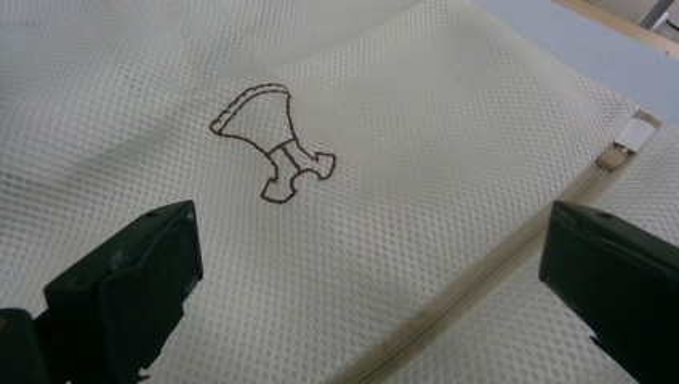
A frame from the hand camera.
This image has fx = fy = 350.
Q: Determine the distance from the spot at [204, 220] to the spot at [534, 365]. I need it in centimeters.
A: 15.8 centimeters
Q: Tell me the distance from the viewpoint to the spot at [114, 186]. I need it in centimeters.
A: 17.7 centimeters
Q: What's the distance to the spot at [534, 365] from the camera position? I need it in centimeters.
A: 13.7 centimeters
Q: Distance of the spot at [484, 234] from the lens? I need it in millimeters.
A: 170 millimeters
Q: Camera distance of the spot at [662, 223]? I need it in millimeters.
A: 174 millimeters
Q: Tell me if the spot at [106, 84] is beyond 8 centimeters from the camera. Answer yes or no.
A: yes
